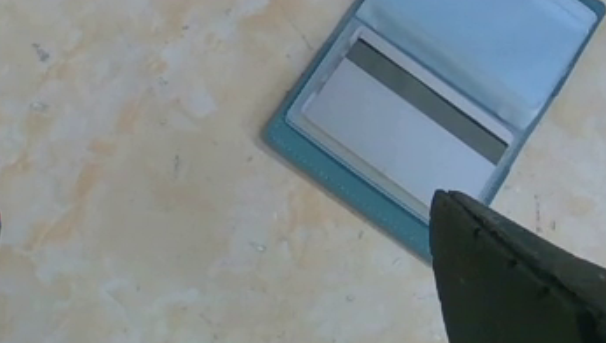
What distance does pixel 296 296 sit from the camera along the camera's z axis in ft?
1.128

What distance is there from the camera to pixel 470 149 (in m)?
0.359

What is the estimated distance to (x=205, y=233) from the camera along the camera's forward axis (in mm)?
340

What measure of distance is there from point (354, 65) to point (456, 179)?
0.227 ft

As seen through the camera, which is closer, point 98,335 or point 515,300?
point 515,300

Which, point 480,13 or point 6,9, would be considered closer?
point 6,9

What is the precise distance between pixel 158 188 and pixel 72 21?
8.8 centimetres

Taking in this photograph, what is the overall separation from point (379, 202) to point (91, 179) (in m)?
0.130

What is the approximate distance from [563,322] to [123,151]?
0.869 feet

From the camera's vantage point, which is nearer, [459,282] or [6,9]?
[459,282]

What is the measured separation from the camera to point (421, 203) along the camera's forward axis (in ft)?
1.145

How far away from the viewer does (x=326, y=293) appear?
347mm

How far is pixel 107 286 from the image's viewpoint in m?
0.328

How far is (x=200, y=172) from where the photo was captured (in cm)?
34.3

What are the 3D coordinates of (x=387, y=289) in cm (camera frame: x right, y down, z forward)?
(3.7, 5.3, 35.3)

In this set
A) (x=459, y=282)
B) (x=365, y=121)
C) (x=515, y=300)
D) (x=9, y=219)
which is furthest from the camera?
(x=365, y=121)

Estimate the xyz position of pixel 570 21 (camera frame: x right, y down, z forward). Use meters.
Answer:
(0.127, -0.073, 0.377)

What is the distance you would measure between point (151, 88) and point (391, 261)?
0.443 feet

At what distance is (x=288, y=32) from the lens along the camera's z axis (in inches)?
14.16

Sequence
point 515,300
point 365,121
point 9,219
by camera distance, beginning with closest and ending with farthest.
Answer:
point 515,300 < point 9,219 < point 365,121

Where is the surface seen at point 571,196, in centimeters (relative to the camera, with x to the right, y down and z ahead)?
(12.5, 1.1, 37.6)

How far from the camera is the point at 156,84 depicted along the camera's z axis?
34.4 centimetres

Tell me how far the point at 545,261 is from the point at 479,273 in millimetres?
18
